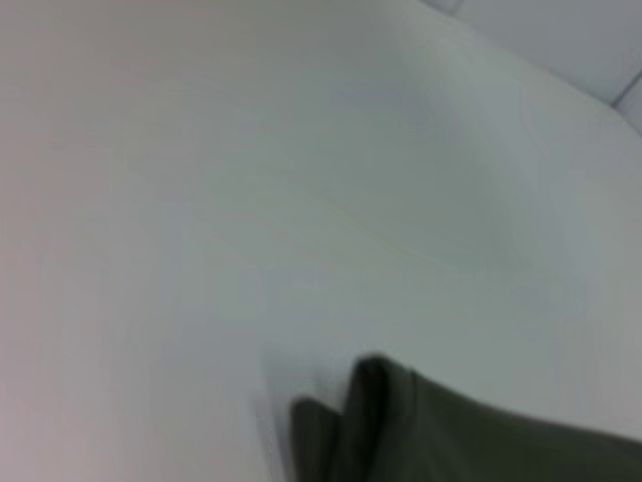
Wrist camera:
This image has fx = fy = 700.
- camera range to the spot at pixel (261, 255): 34.4 centimetres
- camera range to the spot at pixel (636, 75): 118.2 centimetres
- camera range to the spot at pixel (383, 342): 34.6 centimetres
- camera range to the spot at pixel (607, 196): 78.3 centimetres
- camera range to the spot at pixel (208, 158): 38.4 centimetres
